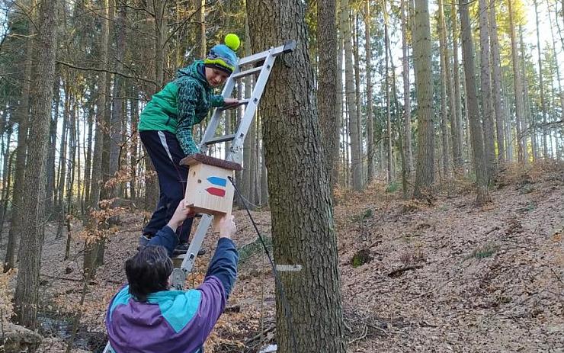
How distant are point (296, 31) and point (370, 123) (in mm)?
19561

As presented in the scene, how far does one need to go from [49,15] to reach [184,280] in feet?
22.5

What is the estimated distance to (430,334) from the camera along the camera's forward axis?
589cm

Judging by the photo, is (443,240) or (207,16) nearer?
(443,240)

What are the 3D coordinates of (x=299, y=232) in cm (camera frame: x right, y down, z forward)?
(13, 41, 318)

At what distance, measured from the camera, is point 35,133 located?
7.60m

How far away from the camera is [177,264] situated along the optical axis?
11.1 feet

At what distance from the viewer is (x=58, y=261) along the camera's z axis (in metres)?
16.3

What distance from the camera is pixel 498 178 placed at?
13000 mm

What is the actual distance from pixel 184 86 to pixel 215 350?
4057 millimetres

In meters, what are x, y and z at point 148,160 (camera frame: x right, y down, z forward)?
(-3.72, -0.45, 12.12)

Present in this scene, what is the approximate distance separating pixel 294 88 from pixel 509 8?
87.6 ft

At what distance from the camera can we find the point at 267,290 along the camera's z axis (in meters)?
9.04

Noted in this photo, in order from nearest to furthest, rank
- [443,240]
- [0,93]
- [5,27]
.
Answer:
[443,240] < [5,27] < [0,93]

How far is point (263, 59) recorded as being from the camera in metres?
3.33

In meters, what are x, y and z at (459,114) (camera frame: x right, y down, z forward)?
(8.97, -3.13, 22.05)

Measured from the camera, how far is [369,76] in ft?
77.5

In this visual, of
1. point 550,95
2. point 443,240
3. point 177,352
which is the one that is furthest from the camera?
point 550,95

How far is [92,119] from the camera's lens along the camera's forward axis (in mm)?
18609

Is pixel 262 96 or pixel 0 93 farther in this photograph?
pixel 0 93

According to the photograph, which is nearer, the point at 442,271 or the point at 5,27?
the point at 442,271

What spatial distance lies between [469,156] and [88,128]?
23.2 metres

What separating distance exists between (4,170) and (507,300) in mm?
26193
